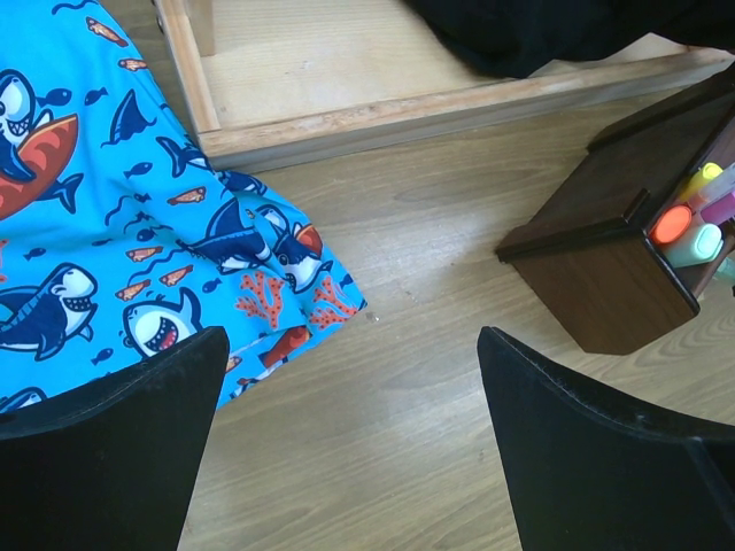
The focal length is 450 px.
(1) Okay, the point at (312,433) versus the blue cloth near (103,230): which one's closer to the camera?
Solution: The blue cloth near (103,230)
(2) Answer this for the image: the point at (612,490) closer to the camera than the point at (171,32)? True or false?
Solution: True
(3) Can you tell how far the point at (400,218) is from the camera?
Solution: ~38.3 cm
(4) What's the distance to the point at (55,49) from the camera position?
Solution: ~26.6 cm
